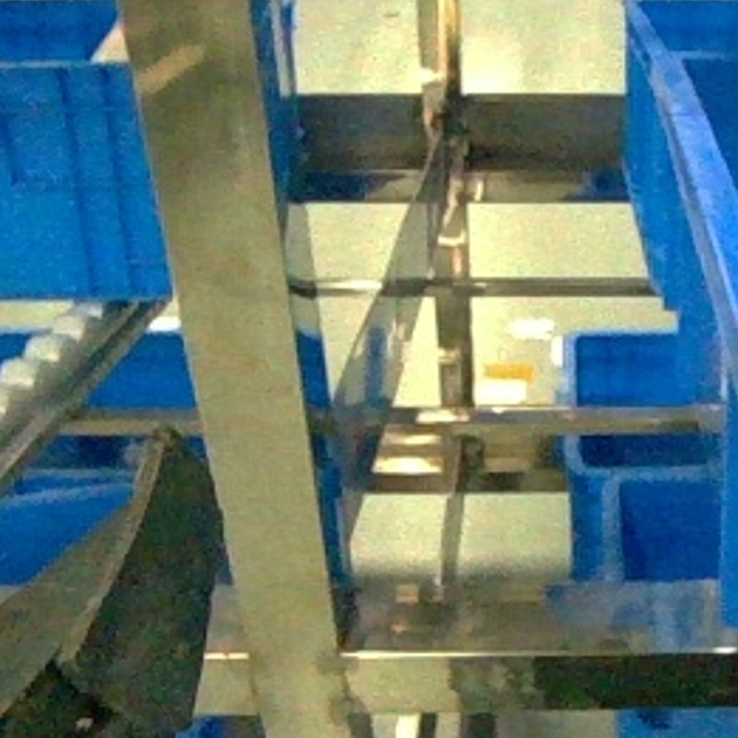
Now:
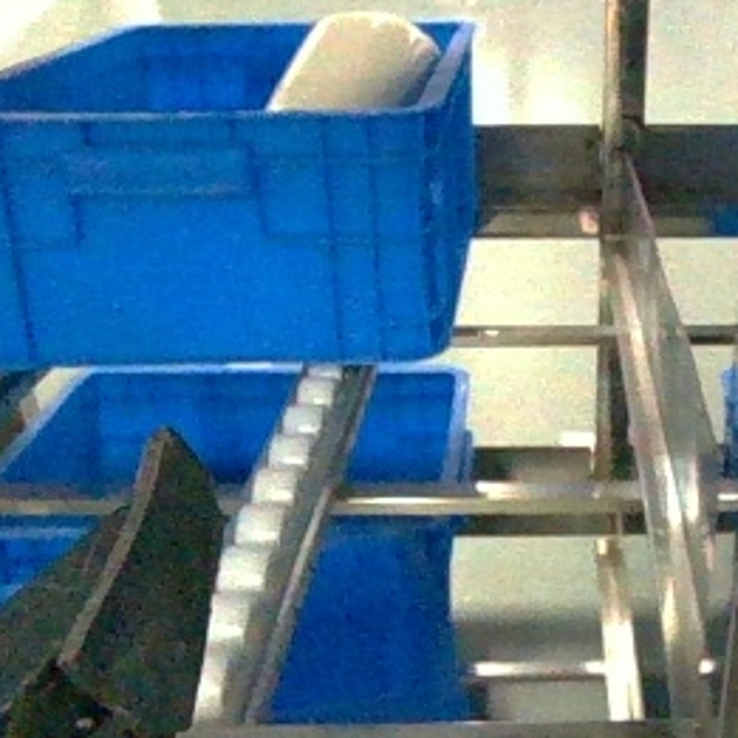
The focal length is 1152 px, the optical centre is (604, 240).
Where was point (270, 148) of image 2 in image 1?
[13, 97]
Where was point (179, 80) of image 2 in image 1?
[20, 50]
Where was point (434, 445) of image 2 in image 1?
hidden
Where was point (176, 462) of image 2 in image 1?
on the gripper
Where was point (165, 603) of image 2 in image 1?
on the gripper
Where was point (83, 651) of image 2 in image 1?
on the gripper
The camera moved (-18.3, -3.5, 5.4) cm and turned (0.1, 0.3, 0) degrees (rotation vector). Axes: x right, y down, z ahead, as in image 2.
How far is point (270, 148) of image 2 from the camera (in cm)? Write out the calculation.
In image 1: (13, 97)
Lens distortion: small
Without the rotation = (13, 97) rotated by (-0.1, -0.3, 0) degrees = (5, 99)
Shift in x = 5 − 270 = -265 px
Pixels from centre = 5 − 604 = -599 px
Depth = (focal length × move right − pixels from centre × move ahead) / shift = (1152 × (-18.3) − (-599) × 5.4) / (-265) = (-21081.6 − (-3234.6)) / (-265) = -17847 / (-265) = 67.3 cm
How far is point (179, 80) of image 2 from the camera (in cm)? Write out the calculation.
In image 1: (20, 50)
Lens distortion: small
Without the rotation = (20, 50) rotated by (-0.1, -0.3, 0) degrees = (13, 52)
Shift in x = 13 − 179 = -166 px
Pixels from centre = 13 − 604 = -591 px
Depth = (focal length × move right − pixels from centre × move ahead) / shift = (1152 × (-18.3) − (-591) × 5.4) / (-166) = (-21081.6 − (-3191.4)) / (-166) = -17890.2 / (-166) = 107.8 cm
